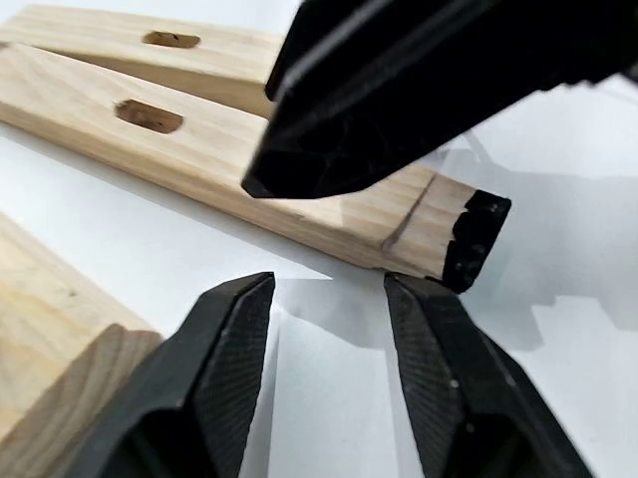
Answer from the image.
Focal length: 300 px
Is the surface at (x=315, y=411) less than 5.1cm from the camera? no
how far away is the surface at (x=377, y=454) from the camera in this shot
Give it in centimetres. I'd estimate 8.8cm.
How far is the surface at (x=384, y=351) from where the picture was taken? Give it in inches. About 4.1in.
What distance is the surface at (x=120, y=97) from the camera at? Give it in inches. Depth: 5.5in.
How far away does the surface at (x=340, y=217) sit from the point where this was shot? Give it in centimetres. Approximately 10.5cm.
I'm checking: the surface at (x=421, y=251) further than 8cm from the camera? yes
